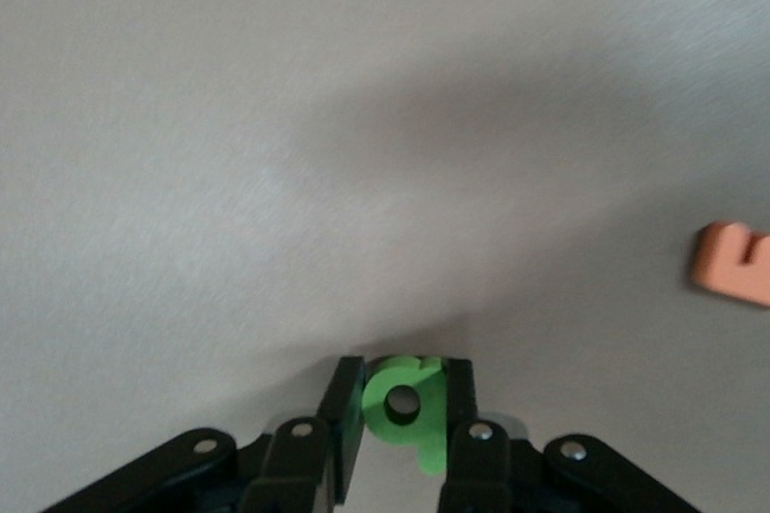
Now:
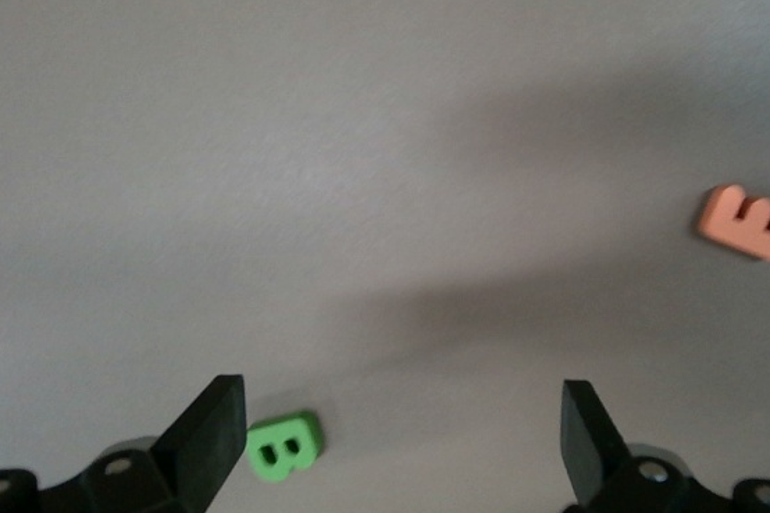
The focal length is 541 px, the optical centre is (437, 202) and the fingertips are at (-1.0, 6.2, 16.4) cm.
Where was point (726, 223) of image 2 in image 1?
[730, 270]
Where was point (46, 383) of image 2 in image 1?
out of view
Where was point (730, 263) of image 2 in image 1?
[738, 318]
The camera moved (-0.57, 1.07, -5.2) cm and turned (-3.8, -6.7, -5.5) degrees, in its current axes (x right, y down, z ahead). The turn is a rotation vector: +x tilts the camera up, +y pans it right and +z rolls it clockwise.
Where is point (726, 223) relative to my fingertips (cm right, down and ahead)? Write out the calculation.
Match in image 1: (730, 270)
Lens distortion: small
Without the rotation = (730, 270) rotated by (3.8, 6.7, 5.5) degrees = (808, 270)
Parallax in x = 808 − 726 = 82 px
Pixels from centre = 808 − 437 = 371 px
Depth = (focal length × move right − pixels from centre × move ahead) / parallax = (541 × (-0.57) − 371 × (-5.2)) / 82 = (-308.37 − (-1929.2)) / 82 = 1620.83 / 82 = 19.8 cm
Right of the camera = (x − centre x) × depth / focal length = (726 − 437) × 19.8 / 541 = 10.6 cm
Down from the camera = (y − centre y) × depth / focal length = (223 − 202) × 19.8 / 541 = 0.8 cm
From the fingertips = (right, down, depth) − fingertips = (10.6, 0.8, 19.8) − (-1.0, 6.2, 16.4) = (11.6, -5.4, 3.4) cm
Between the fingers? no
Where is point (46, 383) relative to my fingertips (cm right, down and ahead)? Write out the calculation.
Match in image 1: out of view, so can't triangulate
Depth ≈ 24.5 cm
Right of the camera ≈ -18.0 cm
Down from the camera ≈ 8.3 cm
From the fingertips = (right, down, depth) − fingertips = (-18.0, 8.3, 24.5) − (-1.0, 6.2, 16.4) = (-17.0, 2.1, 8.1) cm
Between the fingers? no
